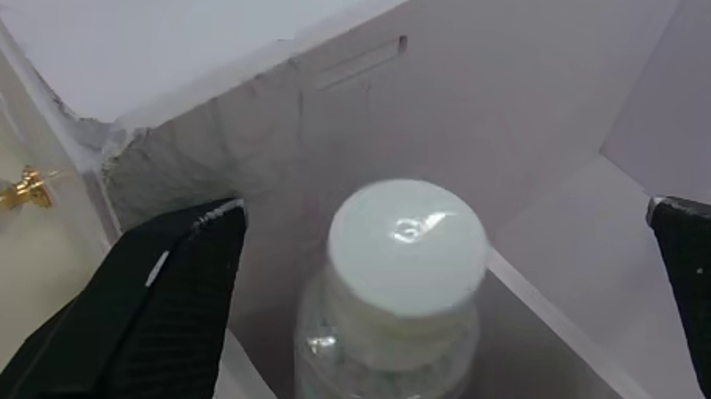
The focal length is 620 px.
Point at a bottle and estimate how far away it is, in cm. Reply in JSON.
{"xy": [386, 321], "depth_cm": 8.3}
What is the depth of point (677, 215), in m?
0.095
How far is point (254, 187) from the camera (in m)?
0.106
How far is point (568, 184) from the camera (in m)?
0.245
